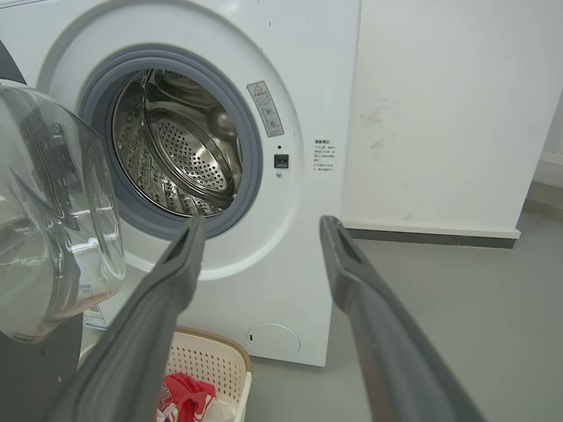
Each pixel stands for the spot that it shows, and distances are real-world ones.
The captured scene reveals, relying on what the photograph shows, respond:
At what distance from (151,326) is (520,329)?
1006 millimetres

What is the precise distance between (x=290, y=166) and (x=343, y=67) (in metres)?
0.157

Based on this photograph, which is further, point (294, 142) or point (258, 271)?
point (258, 271)

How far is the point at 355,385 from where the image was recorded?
637 millimetres

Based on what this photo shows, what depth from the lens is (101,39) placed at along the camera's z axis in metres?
0.412

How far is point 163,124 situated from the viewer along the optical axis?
85.3 cm

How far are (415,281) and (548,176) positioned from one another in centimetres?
101.3

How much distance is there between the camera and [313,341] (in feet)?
2.009

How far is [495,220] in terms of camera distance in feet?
3.529

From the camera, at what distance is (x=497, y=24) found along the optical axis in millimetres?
826

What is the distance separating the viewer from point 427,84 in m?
0.911

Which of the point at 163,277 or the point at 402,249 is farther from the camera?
the point at 402,249

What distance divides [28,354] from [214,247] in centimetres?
33.3

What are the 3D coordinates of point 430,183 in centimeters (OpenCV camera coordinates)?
(51.0, -9.4, 103.7)

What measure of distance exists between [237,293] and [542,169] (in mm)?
1560

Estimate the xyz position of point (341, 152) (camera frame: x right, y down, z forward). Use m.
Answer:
(0.084, -0.085, 0.426)

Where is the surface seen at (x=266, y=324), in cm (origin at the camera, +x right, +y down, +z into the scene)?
(-3.3, 23.7, 60.6)

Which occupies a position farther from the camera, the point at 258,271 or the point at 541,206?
the point at 541,206

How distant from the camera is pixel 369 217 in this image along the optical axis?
1.118 meters

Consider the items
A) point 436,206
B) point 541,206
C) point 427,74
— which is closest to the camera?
point 427,74

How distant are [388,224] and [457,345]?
1.549ft

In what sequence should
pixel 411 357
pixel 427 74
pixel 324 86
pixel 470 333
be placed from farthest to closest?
1. pixel 427 74
2. pixel 470 333
3. pixel 324 86
4. pixel 411 357

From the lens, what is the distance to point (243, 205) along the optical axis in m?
0.505
